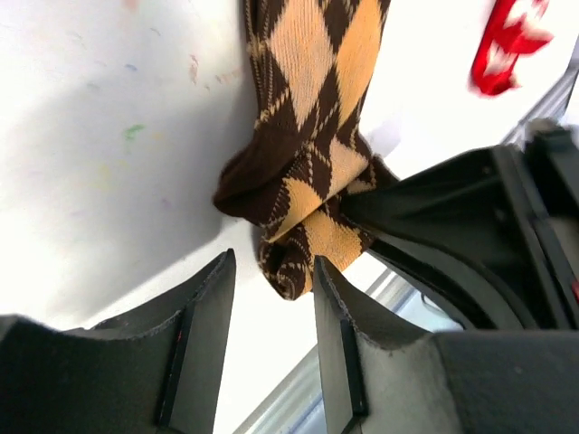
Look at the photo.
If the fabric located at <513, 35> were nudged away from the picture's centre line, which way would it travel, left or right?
right
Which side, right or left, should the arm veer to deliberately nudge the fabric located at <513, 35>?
right
